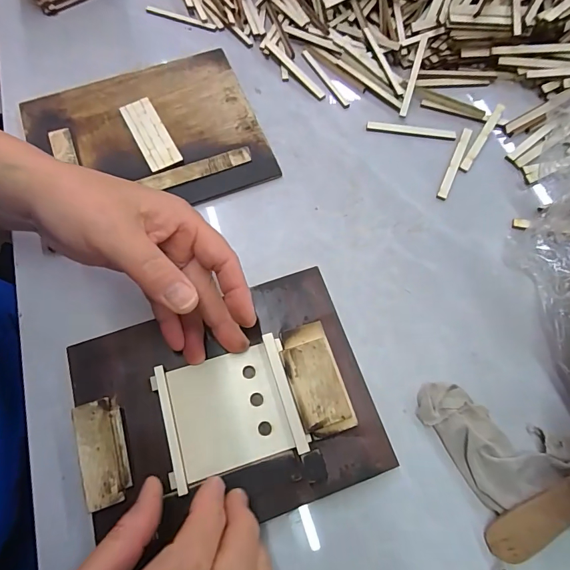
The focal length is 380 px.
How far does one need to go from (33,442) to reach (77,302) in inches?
3.91

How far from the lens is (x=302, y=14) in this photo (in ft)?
1.256

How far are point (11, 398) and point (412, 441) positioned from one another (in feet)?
0.917

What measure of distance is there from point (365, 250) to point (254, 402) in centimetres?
14.6

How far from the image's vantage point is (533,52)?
1.152 feet

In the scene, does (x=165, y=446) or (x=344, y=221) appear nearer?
(x=165, y=446)

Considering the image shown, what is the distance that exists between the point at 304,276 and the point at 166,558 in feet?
0.613

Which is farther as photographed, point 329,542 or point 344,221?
point 344,221

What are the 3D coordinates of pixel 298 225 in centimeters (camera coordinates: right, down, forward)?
(1.1, -5.0, 31.5)

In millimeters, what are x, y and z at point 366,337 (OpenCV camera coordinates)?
(60, 39, 282)

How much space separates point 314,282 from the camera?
286mm

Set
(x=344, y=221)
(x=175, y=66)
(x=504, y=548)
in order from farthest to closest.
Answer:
(x=175, y=66) → (x=344, y=221) → (x=504, y=548)

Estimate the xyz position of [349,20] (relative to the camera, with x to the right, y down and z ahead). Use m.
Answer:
(0.065, -0.269, 0.385)

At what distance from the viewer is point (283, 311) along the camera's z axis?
28.0 cm

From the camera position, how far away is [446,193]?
1.049ft

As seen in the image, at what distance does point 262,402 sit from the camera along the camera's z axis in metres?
0.252

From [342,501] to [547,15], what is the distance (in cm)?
43.9

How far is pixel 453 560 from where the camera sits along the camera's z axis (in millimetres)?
233

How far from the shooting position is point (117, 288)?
0.948 feet

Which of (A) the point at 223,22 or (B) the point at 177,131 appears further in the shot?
(A) the point at 223,22

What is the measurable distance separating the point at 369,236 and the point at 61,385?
0.836 feet

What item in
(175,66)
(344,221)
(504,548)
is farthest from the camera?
(175,66)

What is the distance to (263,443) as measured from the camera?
0.800ft
